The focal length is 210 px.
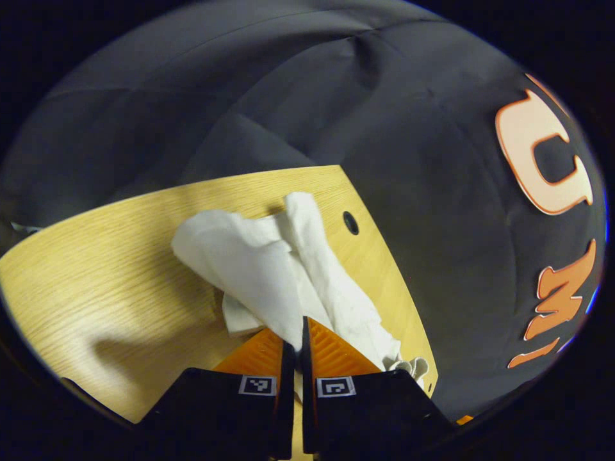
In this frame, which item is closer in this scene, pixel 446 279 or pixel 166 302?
pixel 166 302

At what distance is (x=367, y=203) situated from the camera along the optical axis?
19.67 inches

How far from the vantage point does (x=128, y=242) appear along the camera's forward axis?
10.3 cm

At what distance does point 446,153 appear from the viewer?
34.0cm

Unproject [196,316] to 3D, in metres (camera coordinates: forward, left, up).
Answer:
(0.117, 0.077, -0.069)

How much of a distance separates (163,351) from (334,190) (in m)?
0.393

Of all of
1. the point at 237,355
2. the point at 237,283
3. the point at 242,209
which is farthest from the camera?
the point at 242,209

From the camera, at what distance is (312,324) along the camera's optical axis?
12.5cm

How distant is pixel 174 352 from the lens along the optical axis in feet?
0.293

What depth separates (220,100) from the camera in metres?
0.356

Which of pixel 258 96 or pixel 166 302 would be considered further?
pixel 258 96

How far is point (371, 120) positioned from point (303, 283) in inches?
17.00

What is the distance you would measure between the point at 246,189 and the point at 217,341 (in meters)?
0.179

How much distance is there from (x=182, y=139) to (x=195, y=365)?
53.9 cm

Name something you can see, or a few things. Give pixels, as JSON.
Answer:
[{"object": "trousers", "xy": [273, 269]}]

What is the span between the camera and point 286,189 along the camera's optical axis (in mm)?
278

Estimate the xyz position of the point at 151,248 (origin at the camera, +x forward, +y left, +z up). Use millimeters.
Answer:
(117, 113, -14)

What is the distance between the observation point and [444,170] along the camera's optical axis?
36.1 cm
